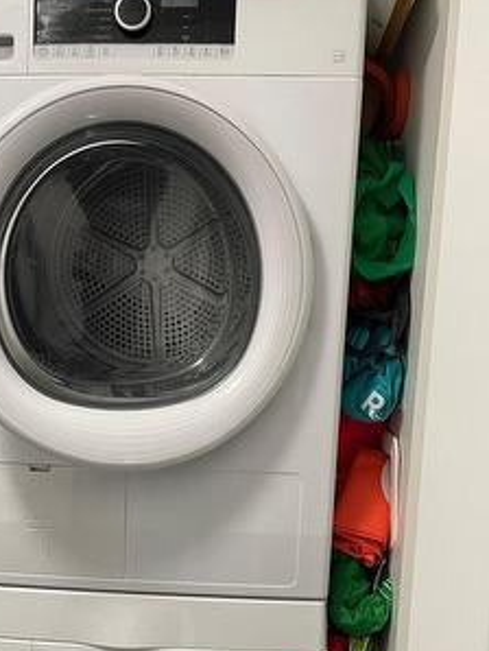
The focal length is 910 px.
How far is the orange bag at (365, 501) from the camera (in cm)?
149.4
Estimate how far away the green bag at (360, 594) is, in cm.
150.1
